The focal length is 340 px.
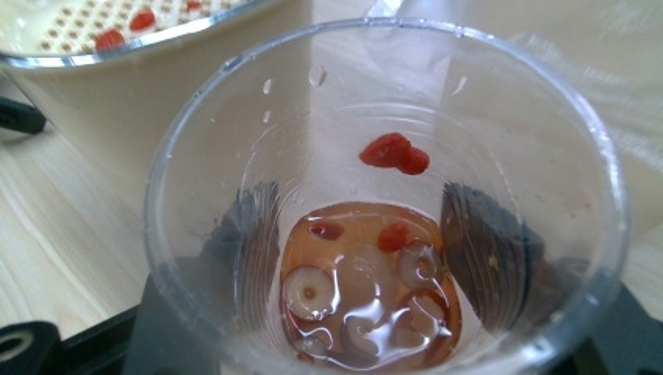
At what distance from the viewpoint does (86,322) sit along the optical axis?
18.1 centimetres

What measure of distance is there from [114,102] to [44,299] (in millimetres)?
138

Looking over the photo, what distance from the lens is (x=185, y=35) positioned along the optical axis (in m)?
0.12

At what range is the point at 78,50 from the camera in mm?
156

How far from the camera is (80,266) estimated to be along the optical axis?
0.20 m

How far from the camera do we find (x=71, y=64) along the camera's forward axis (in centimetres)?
11.2

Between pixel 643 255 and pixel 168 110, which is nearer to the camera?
pixel 168 110

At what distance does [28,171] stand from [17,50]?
0.12 meters

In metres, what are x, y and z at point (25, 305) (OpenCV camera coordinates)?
(-0.169, 0.065, 0.188)

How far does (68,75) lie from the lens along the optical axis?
11.5cm

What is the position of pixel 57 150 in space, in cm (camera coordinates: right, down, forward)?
(-20.8, -2.9, 25.6)

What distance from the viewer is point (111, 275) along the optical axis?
0.649 ft

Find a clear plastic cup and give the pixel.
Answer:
[383,203]

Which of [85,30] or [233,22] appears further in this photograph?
[85,30]

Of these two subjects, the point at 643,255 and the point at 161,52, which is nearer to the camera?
the point at 161,52

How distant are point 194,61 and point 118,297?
0.470 ft

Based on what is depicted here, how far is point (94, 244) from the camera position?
0.689 feet
